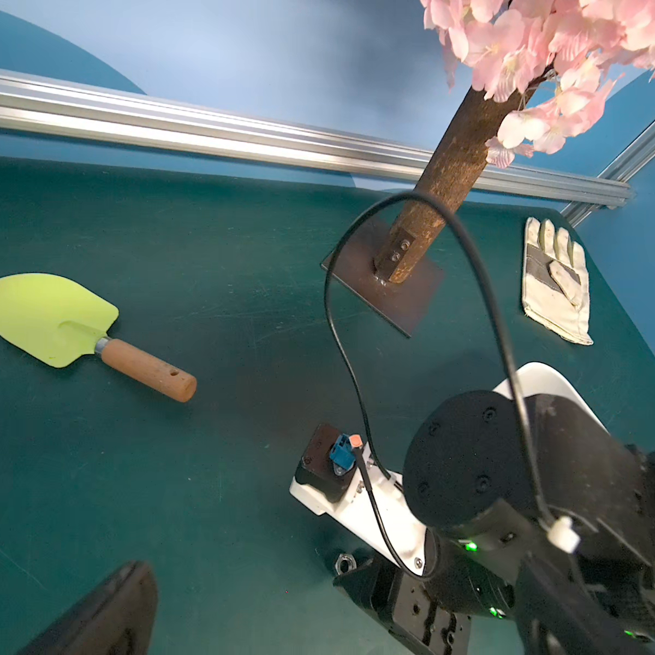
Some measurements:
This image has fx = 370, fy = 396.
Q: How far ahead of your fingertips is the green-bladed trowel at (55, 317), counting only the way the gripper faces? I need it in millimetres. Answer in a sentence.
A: The fingertips would come level with the green-bladed trowel at (55, 317) after a forward move of 228 mm.
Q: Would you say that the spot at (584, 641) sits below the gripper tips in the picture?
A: Yes.
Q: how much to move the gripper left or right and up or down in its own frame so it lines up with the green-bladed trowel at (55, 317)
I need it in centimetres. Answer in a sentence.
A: The sideways and vertical offset from the gripper's axis to the green-bladed trowel at (55, 317) is 23.5 cm to the left and 2.7 cm down.
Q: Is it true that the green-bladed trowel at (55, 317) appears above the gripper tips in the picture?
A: Yes.
